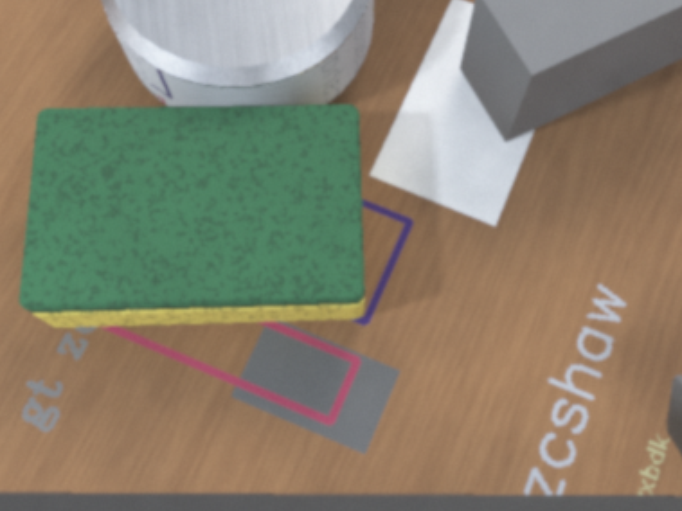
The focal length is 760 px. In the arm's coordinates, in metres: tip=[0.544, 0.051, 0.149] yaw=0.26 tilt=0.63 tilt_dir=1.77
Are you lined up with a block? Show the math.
Block: at (598, 17)
Going straight down, the gripper lands at: (343, 455)
Offset right in the image ≈ 0.074 m
Offset up in the image ≈ 0.125 m
Image right, in the arm's axes = (cos(yaw), sin(yaw)) = (cos(0.26), sin(0.26)) = (0.966, 0.257)
Image up, in the arm's axes = (-sin(yaw), cos(yaw)) = (-0.257, 0.966)
Move = offset right × image right + offset up × image up = 0.074 × (0.966, 0.257) + 0.125 × (-0.257, 0.966) = (0.039, 0.140) m
Goal = tip + move = (0.544, 0.051) + (0.039, 0.140) = (0.583, 0.191) m
Distance to move = √(0.039² + 0.140²) = 0.145 m
Lined up (within 0.02 m)? 0.145 ≥ 0.02, so no
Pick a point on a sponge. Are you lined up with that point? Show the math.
Sponge: at (195, 215)
Going straight down, the gripper lands at: (343, 455)
Offset right in the image ≈ -0.043 m
Offset up in the image ≈ 0.066 m
Image right, in the arm's axes = (cos(yaw), sin(yaw)) = (cos(0.26), sin(0.26)) = (0.966, 0.257)
Image up, in the arm's axes = (-sin(yaw), cos(yaw)) = (-0.257, 0.966)
Move = offset right × image right + offset up × image up = -0.043 × (0.966, 0.257) + 0.066 × (-0.257, 0.966) = (-0.058, 0.053) m
Goal = tip + move = (0.544, 0.051) + (-0.058, 0.053) = (0.486, 0.104) m
Distance to move = √((-0.058)² + 0.053²) = 0.079 m
Lined up (within 0.02 m)? 0.079 ≥ 0.02, so no
